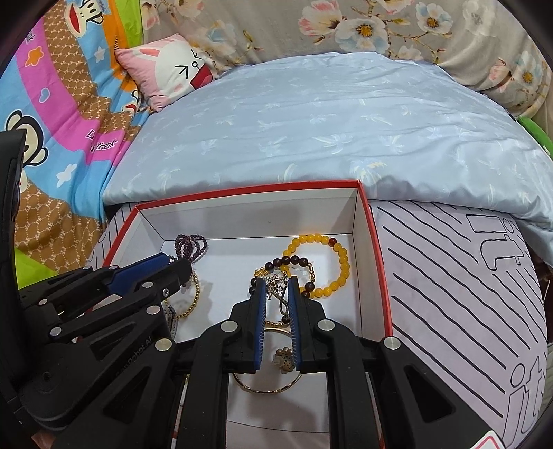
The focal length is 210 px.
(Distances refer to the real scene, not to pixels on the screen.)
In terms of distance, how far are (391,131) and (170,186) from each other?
0.318 meters

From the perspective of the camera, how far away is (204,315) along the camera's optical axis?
0.581 feet

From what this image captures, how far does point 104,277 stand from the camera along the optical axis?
106 millimetres

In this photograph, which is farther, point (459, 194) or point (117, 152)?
point (117, 152)

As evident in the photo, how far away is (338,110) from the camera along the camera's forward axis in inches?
12.30

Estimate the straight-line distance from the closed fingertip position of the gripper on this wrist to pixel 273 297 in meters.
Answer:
0.048

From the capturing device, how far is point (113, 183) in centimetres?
31.5

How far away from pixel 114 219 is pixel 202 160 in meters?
0.203

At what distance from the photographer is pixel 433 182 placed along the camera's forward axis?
18.6 cm

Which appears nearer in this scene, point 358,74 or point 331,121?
point 331,121

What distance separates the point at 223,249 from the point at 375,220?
0.160 m

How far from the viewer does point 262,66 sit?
657 millimetres

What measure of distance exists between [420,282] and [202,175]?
26.9 centimetres

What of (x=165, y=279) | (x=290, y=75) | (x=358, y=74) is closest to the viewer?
(x=165, y=279)

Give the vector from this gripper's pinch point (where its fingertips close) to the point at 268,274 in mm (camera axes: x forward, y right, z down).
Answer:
(60, -9, 1)

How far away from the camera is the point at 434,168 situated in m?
0.195

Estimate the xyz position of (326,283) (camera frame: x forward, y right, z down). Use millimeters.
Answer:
(176, 41, 43)

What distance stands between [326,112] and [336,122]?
0.044m

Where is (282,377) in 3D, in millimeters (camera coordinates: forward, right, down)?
(133, 3, 108)

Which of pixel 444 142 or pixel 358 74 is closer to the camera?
pixel 444 142

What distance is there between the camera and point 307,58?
2.088 feet

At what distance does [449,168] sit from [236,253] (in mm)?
273

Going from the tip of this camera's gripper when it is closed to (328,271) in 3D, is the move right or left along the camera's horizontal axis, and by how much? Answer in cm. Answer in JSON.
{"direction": "right", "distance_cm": 4.3}

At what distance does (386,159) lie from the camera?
8.13 inches

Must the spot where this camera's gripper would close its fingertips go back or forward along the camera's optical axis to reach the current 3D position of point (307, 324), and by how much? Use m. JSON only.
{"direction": "back", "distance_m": 0.049}

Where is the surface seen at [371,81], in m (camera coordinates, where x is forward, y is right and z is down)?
(0.434, 0.254, -0.409)

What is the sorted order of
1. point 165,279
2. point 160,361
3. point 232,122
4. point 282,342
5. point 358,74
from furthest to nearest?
1. point 358,74
2. point 232,122
3. point 282,342
4. point 165,279
5. point 160,361
